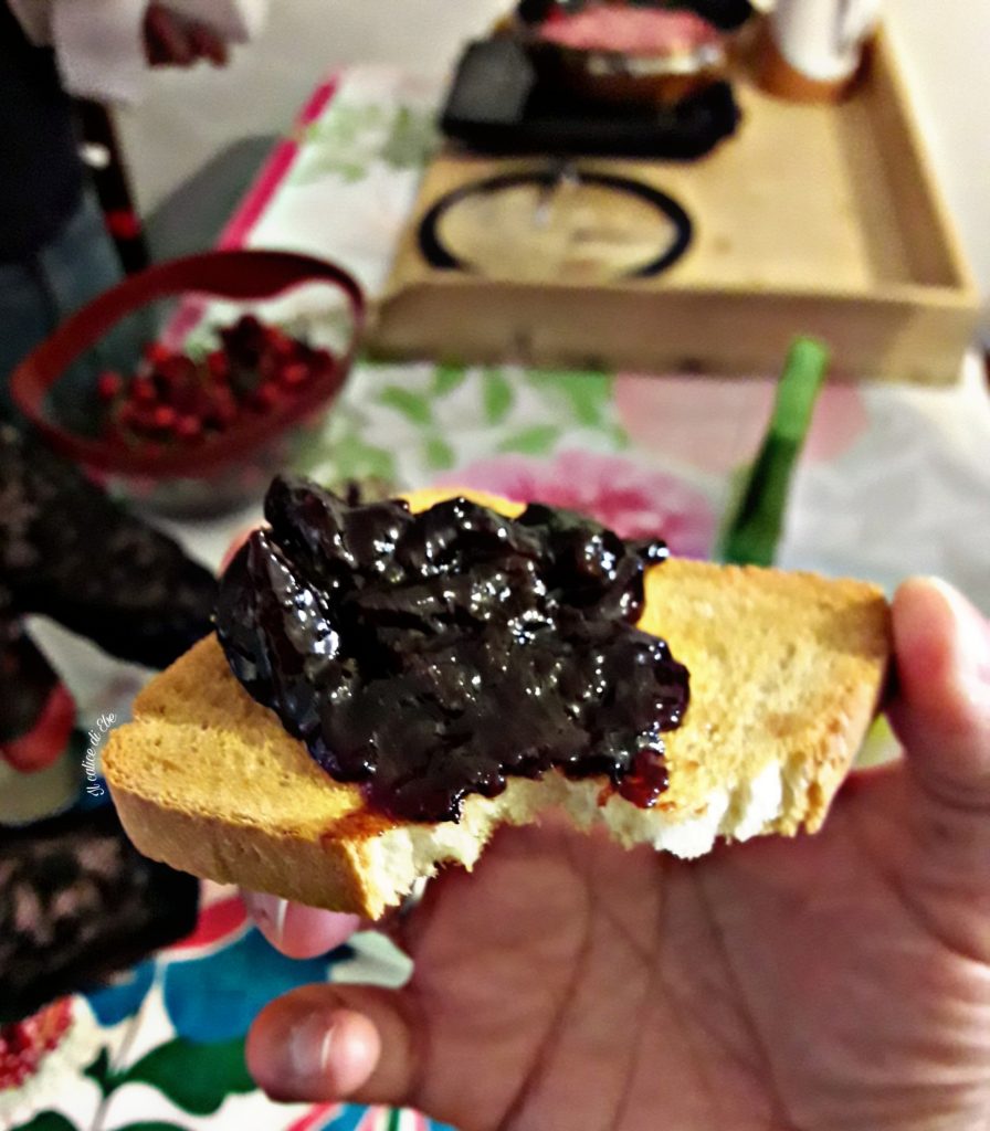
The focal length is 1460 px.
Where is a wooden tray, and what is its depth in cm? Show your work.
Pixel: (741, 270)
Endpoints: (375, 319), (949, 224)
Size in the image = sqrt((949 - 375)**2 + (319 - 224)**2) = 582 px
True size ~ 38.3 cm
Depth = focal length * true size / size in the image = 1460 * 38.3 / 582 = 96.1 cm
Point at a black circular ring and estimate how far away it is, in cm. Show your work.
Pixel: (550, 180)
Endpoints: (421, 221), (688, 217)
Size in the image = sqrt((688 - 421)**2 + (221 - 217)**2) = 267 px
True size ~ 18.7 cm
Depth = focal length * true size / size in the image = 1460 * 18.7 / 267 = 102.3 cm
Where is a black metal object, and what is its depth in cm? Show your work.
Pixel: (567, 118)
Endpoints: (446, 97), (735, 131)
Size in the image = sqrt((735 - 446)**2 + (131 - 97)**2) = 291 px
True size ~ 21.6 cm
Depth = focal length * true size / size in the image = 1460 * 21.6 / 291 = 108.4 cm
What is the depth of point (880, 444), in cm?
89.9
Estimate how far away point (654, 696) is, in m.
0.585
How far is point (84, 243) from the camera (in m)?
0.967
